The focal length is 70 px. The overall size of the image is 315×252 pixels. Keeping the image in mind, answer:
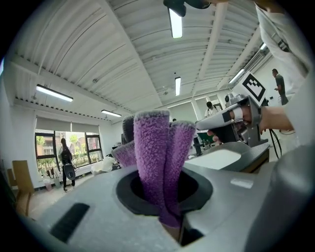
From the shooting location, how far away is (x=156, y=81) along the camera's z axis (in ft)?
8.191

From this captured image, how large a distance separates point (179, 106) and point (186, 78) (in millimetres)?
1843

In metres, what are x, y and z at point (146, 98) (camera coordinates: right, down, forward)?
(-0.637, -1.234, 3.445)

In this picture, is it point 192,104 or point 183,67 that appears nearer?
point 183,67

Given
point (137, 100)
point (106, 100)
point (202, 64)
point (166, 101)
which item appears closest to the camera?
point (202, 64)

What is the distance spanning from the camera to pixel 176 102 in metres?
4.320

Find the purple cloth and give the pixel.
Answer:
(158, 167)

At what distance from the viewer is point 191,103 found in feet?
13.879

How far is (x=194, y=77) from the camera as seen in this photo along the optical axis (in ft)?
8.666

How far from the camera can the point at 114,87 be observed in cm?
210.9

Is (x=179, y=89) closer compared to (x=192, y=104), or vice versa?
(x=179, y=89)

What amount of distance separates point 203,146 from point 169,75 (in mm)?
3048

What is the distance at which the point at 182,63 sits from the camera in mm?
1869

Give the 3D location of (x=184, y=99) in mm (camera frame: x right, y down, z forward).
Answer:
(1448, -1488, 4258)

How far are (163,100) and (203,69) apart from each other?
2484 mm

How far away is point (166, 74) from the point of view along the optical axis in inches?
87.33

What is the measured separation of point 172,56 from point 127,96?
220.7cm

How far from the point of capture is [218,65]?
2.003m
